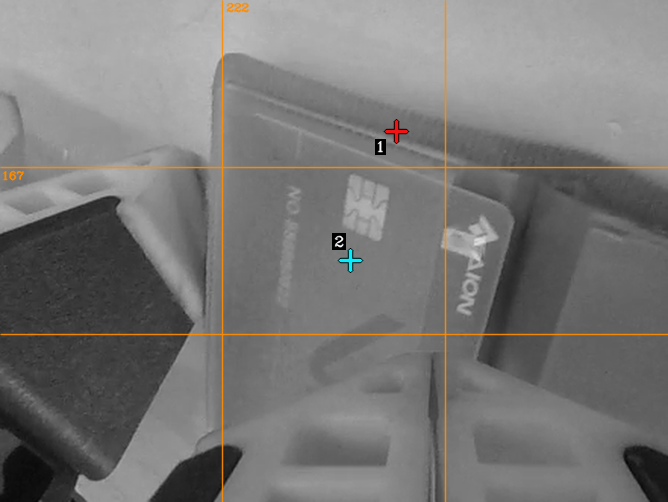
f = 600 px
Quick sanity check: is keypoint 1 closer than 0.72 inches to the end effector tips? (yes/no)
No.
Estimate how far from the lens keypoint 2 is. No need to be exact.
Approximately 4 inches.
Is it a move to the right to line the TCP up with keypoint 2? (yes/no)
No.
